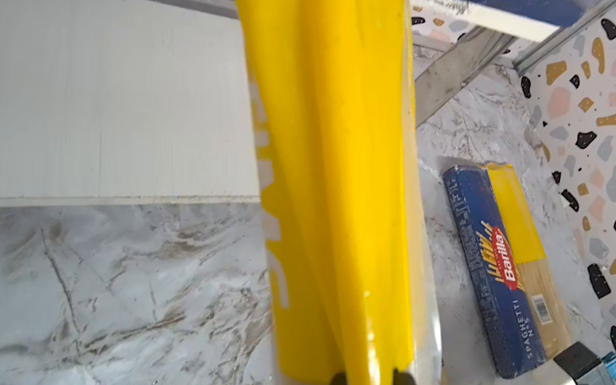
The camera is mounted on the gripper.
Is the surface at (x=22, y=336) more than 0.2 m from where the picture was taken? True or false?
true

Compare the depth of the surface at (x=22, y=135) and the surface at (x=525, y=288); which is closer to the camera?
the surface at (x=22, y=135)

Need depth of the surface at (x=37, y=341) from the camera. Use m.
0.402 m

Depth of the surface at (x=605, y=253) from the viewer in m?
0.767 m

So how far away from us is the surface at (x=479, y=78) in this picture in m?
0.786 m

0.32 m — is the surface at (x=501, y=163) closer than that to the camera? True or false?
false

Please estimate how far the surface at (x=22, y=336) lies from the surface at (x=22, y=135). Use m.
0.146 m

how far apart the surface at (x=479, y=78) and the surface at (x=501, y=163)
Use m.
0.174 m

